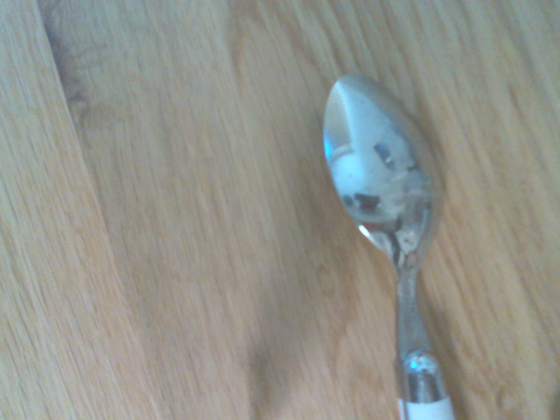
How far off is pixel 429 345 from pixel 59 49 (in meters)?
0.135

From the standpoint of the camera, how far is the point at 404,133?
0.468 feet

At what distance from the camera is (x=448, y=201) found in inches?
5.92

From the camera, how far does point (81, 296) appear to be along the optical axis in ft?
0.513

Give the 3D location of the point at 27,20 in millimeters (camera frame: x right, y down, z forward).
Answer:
(-74, -54, 157)

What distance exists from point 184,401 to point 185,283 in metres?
0.034

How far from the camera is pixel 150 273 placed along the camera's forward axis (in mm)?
156

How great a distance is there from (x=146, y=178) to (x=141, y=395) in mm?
63

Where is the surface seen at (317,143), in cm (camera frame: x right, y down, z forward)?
(1.0, -1.8, 15.2)

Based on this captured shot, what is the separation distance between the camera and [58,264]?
157 mm

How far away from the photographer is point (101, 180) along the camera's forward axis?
15.6 cm

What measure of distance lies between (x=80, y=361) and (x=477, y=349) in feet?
0.374

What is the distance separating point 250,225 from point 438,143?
5.8 cm

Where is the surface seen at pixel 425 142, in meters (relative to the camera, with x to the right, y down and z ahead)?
(0.040, -0.018, 0.148)

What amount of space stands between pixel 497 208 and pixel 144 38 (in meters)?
0.111

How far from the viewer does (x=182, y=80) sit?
0.154 meters

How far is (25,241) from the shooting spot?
0.157 meters

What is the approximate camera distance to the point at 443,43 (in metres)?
0.149
